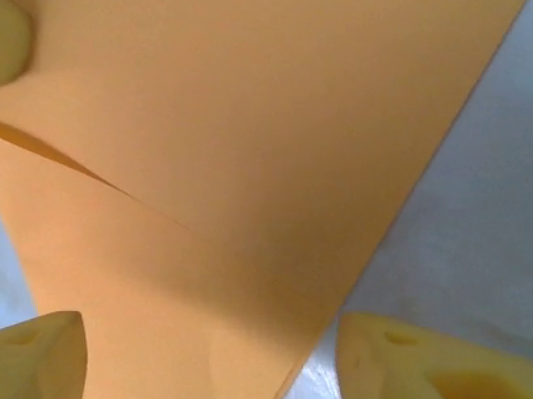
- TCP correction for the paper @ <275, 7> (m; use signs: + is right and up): [+0.01, +0.05]
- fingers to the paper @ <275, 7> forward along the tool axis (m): 0.04
